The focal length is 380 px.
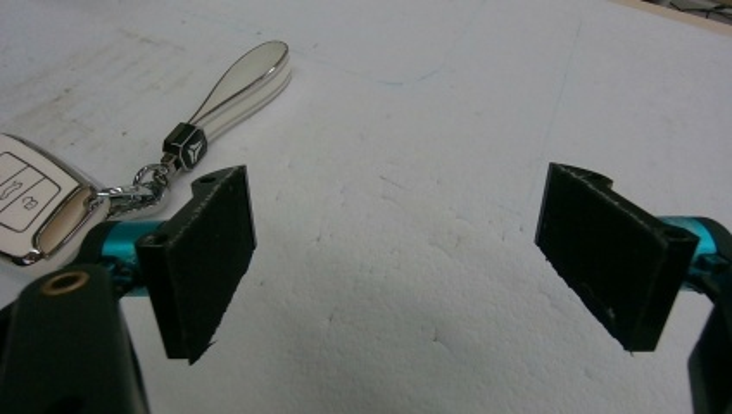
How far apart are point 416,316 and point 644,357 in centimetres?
8.2

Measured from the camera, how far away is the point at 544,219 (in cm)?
10.4

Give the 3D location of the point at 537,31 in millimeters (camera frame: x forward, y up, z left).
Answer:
(258, 121, -119)

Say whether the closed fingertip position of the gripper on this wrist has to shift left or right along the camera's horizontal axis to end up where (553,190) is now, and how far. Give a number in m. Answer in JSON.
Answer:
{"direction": "right", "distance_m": 0.041}

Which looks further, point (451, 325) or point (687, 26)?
point (687, 26)

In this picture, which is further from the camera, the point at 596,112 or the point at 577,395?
the point at 596,112

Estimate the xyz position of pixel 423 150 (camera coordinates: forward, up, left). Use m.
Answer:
(0.184, 0.027, -0.028)

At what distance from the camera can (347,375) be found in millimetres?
123

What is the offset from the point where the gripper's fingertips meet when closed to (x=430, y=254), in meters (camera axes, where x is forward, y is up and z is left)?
(0.039, -0.013, -0.017)

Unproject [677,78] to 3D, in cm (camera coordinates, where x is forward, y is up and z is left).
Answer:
(23.5, 8.1, -19.7)

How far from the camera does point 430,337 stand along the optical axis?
0.132 meters

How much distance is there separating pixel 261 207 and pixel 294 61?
0.105 metres

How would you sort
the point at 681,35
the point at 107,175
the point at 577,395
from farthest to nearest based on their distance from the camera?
the point at 681,35 → the point at 107,175 → the point at 577,395

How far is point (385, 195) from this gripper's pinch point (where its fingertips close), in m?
0.056

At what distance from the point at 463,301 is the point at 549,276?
38mm

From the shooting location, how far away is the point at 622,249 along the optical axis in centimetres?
7.7

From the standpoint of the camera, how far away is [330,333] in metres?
0.130

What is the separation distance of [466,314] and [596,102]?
159 millimetres

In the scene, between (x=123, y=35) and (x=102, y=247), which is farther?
(x=123, y=35)

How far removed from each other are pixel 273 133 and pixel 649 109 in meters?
0.213

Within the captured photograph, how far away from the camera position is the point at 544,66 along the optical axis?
233 millimetres

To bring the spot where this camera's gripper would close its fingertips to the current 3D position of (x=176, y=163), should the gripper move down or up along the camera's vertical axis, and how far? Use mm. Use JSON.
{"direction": "up", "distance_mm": 25}

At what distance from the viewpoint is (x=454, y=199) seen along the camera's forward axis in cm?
16.8

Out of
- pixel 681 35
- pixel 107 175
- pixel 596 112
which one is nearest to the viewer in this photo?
pixel 107 175

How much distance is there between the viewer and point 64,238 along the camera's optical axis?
132 millimetres

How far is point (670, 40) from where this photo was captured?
0.262 metres

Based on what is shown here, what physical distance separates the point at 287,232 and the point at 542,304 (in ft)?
0.338
